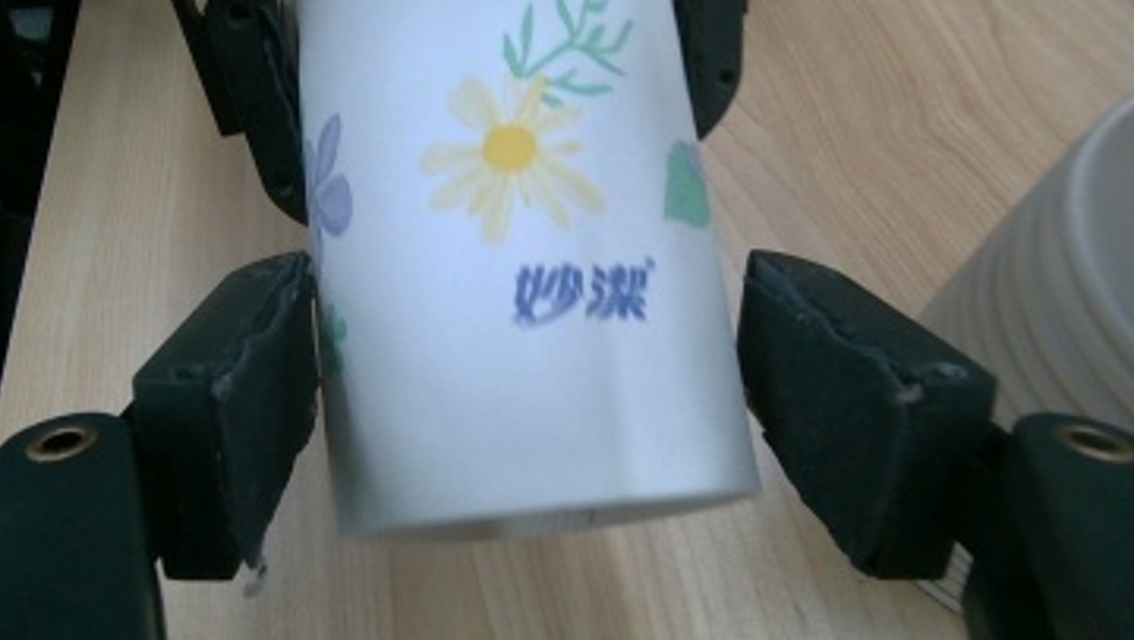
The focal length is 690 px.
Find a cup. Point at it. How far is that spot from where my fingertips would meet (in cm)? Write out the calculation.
Where the fingertips would meet: pixel (525, 301), depth ≈ 11.2 cm
Cup: pixel (533, 411), depth ≈ 6.9 cm
Ahead = object depth − fingertip depth = 6.9 − 11.2 = -4.3 cm
Right of the fingertips ≈ -0.3 cm
Down from the fingertips ≈ 0.9 cm
Straight-line distance = √(ahead² + right² + down²) = √((-4.3)² + (-0.3)² + 0.9²) = 4.4 cm
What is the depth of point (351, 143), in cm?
7.9
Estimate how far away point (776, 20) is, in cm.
25.0
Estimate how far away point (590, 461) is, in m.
0.068
